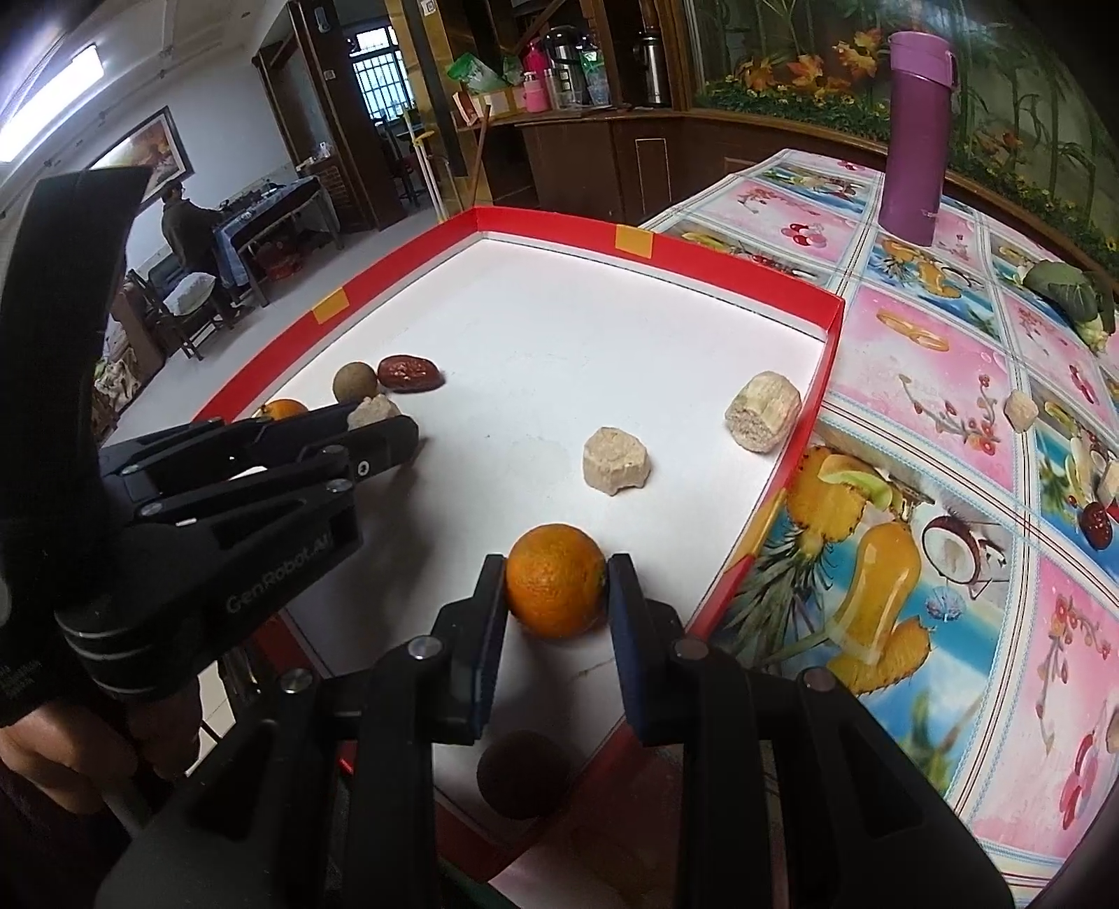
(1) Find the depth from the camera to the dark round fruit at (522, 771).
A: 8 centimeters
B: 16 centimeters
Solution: A
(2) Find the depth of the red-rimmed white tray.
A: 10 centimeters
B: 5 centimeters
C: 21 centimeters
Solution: C
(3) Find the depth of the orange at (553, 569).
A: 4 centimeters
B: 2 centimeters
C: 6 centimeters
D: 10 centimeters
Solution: D
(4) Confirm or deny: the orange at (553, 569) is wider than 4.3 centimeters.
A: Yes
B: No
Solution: B
